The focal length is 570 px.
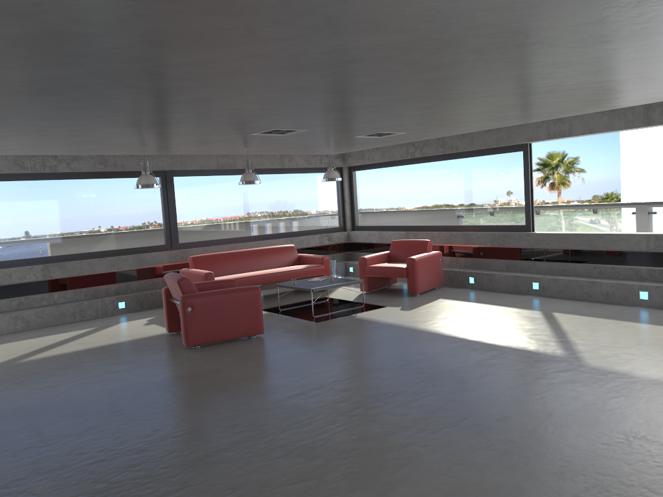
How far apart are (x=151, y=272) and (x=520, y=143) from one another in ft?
22.6

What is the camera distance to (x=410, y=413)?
4556 mm

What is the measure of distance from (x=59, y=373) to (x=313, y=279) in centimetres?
423

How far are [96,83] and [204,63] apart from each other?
92 cm

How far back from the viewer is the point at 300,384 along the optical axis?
17.9ft

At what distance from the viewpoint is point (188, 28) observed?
2.92 m

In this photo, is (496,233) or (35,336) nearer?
(35,336)

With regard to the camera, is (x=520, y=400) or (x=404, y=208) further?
(x=404, y=208)

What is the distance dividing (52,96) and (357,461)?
3480mm

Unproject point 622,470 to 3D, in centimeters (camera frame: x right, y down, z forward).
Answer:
(175, 133, 345)

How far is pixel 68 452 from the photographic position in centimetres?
421

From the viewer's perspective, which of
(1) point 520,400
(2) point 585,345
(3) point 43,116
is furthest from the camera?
(2) point 585,345

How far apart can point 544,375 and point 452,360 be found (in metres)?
0.96

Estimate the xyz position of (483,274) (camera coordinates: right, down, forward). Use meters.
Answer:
(2.63, 0.45, 9.96)

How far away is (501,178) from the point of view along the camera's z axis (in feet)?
33.3

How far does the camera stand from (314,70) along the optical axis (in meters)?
4.06

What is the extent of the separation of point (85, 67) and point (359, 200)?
9865 mm

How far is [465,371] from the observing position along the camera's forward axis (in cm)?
554

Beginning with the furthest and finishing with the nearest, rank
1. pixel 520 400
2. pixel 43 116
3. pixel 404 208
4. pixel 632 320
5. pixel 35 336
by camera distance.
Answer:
pixel 404 208 > pixel 35 336 > pixel 632 320 > pixel 43 116 > pixel 520 400

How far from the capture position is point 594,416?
4.27m

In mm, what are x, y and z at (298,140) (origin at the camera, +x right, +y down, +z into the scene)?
(-488, -1617, 8562)

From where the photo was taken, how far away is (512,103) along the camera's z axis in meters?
6.20
